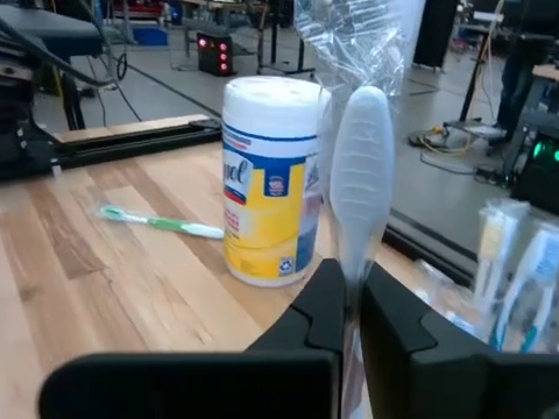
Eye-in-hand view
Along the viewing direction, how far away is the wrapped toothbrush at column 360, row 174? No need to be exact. 88 mm
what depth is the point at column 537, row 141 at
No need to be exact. 2458 mm
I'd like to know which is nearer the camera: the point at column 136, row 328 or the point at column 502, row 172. the point at column 136, row 328
